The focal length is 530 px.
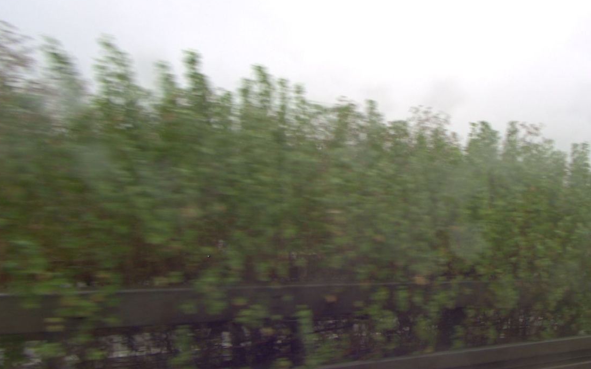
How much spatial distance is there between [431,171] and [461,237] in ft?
1.62

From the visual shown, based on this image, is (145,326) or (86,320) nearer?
(86,320)

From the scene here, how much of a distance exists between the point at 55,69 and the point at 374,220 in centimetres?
172

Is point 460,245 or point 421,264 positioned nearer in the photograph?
point 421,264

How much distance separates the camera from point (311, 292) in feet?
9.41

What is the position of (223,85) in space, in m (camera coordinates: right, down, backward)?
(-0.36, -0.48, -2.82)

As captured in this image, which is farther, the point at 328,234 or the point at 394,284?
the point at 328,234

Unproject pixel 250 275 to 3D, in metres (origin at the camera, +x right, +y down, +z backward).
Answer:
(-0.23, 0.45, -2.70)

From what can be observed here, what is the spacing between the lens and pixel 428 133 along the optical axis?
129 inches

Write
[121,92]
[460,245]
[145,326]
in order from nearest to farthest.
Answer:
1. [145,326]
2. [121,92]
3. [460,245]

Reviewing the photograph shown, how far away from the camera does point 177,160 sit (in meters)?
2.71

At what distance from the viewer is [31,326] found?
2.41m

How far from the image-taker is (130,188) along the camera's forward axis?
7.67 ft

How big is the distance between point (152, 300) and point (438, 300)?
5.51ft

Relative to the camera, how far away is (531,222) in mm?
3598

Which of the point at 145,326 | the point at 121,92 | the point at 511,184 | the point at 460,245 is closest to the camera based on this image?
the point at 145,326

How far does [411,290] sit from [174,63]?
5.82ft

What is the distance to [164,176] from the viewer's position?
8.50 ft

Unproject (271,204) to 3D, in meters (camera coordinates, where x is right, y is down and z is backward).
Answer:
(-0.11, 0.09, -2.55)

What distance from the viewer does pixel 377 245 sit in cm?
291

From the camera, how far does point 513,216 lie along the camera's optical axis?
3529 millimetres

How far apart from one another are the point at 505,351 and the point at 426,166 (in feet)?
4.34

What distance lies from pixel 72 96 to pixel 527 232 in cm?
289
